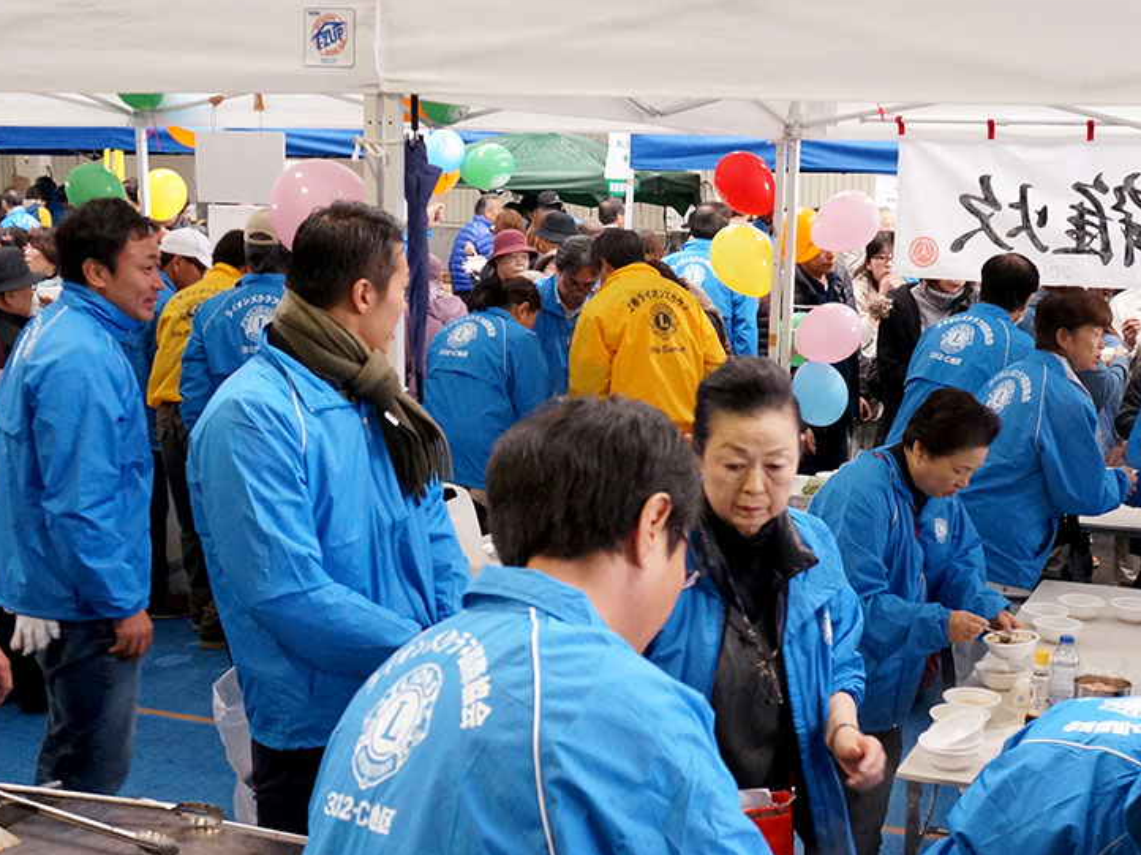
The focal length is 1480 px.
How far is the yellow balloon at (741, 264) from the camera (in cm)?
671.5
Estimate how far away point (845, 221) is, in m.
6.918
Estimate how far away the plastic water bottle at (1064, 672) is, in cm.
420.7
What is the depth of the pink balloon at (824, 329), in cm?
637.5
